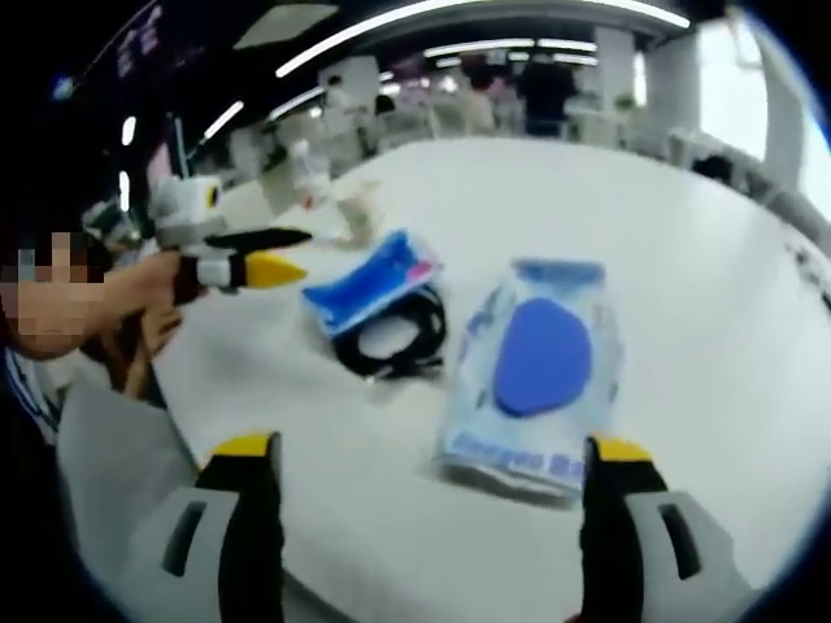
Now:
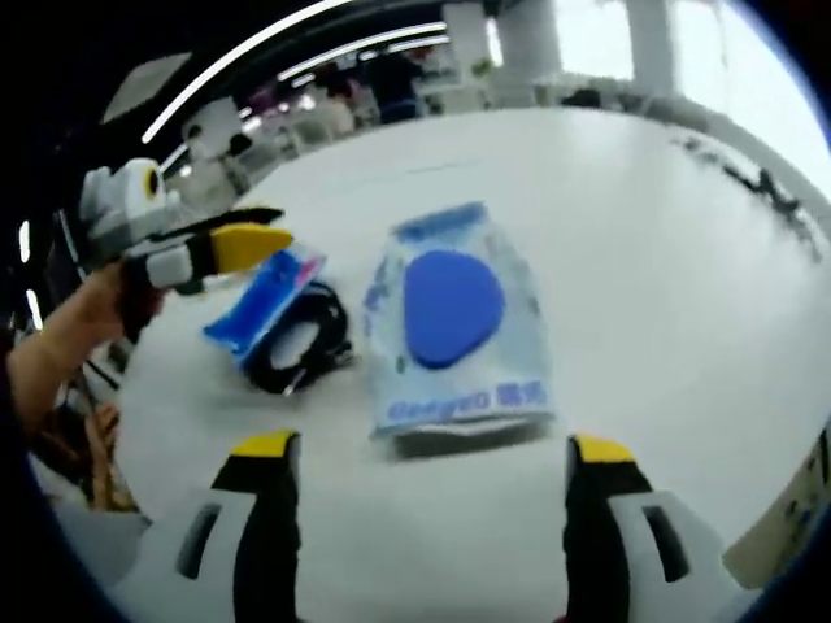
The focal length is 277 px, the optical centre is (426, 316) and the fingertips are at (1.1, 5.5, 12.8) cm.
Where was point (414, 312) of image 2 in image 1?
[509, 354]
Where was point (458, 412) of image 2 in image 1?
[512, 464]
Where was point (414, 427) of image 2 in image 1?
[470, 463]
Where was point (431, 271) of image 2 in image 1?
[537, 320]
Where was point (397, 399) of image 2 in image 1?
[466, 430]
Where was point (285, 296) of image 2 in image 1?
[392, 288]
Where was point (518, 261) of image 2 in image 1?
[617, 342]
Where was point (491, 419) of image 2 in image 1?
[537, 481]
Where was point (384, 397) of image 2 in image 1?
[456, 424]
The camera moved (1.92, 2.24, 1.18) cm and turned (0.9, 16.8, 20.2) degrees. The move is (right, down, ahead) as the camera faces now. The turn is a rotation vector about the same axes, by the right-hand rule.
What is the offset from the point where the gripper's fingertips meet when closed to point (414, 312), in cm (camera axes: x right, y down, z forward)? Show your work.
In image 1: (509, 354)
Lens distortion: small
Without the rotation = (509, 354) rotated by (-0.9, -16.8, -20.2) degrees = (435, 341)
Shift in y = 341 - 312 = 29 px
Pixels from centre = 341 - 316 = 25 px
Depth = (focal length * move down - pixels from centre * move ahead) / shift = (277 * 2.24 - 25 * 1.18) / 29 = (620.48 - 29.5) / 29 = 590.98 / 29 = 20.4 cm
Right of the camera = (x - centre x) * depth / focal length = (414 - 426) * 20.4 / 277 = -0.9 cm
Down from the camera = (y - centre y) * depth / focal length = (312 - 316) * 20.4 / 277 = -0.3 cm
From the fingertips = (right, down, depth) - fingertips = (-0.9, -0.3, 20.4) - (1.1, 5.5, 12.8) = (-2.0, -5.8, 7.6) cm
Is that point where the fingertips would close? no
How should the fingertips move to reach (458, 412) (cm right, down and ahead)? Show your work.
In image 1: (512, 464)
Lens distortion: too large to triangulate
Estimated depth: about 13.9 cm
Right of the camera: about 1.7 cm
Down from the camera: about 5.1 cm
From the fingertips = (right, down, depth) - fingertips = (1.7, 5.1, 13.9) - (1.1, 5.5, 12.8) = (0.6, -0.4, 1.1) cm
Is that point where the fingertips would close? maybe
